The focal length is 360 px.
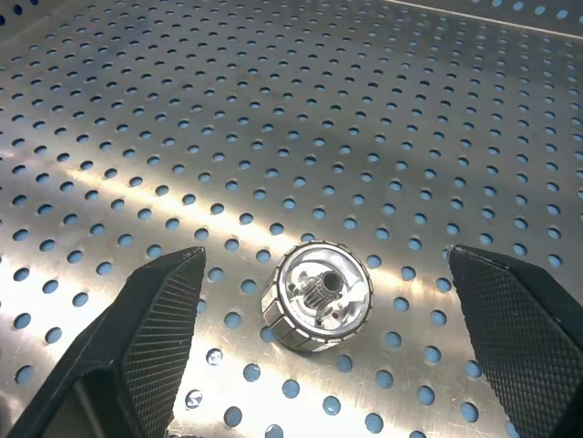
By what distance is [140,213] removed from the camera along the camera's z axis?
0.217 meters

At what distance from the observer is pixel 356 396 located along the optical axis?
0.557ft

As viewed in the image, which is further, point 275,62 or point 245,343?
point 275,62

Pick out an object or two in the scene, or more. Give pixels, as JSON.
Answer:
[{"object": "metal roller", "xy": [317, 297]}]

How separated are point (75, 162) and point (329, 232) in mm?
171

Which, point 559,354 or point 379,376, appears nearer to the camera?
point 559,354

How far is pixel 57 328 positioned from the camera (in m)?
0.179

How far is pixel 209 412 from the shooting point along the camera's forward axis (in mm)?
164

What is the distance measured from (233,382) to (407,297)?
101 mm

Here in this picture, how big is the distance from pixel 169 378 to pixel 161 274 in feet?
0.072

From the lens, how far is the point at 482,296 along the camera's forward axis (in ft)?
0.283

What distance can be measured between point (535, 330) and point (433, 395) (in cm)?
12.2

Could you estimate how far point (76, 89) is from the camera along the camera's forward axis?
0.274 meters

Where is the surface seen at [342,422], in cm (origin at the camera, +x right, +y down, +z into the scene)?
(2.6, 9.4, 16.4)

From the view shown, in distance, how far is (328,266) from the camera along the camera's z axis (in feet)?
0.529

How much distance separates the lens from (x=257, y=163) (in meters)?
0.241

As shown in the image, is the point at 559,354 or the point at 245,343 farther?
the point at 245,343

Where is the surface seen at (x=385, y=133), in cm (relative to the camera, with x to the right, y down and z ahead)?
(7.3, -6.1, 26.0)
